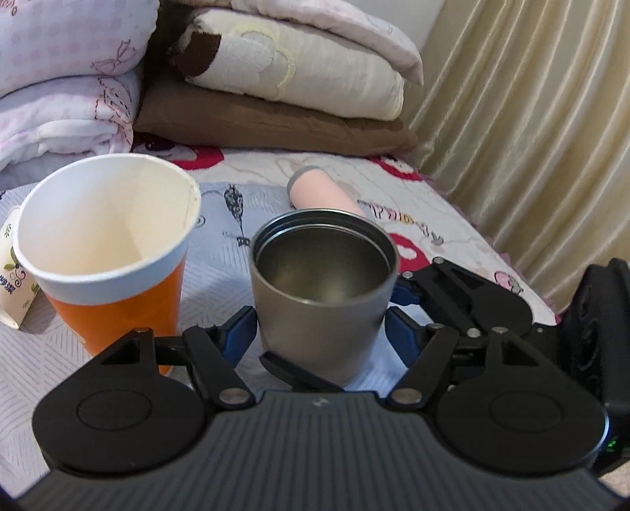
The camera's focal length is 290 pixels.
The camera is separated from pixel (125, 259) by 14.9 cm.
The camera is separated from the bed cover @ (221, 275) by 26.3 cm.
The camera is separated from the metal cup @ (321, 291) by 17.6 cm.
The camera is separated from pixel (309, 188) by 35.6 cm.
The camera is separated from pixel (107, 297) by 8.0 cm.
The camera is separated from pixel (528, 267) by 70.3 cm.
Measured from the camera, pixel (358, 83) is 52.5 cm away.
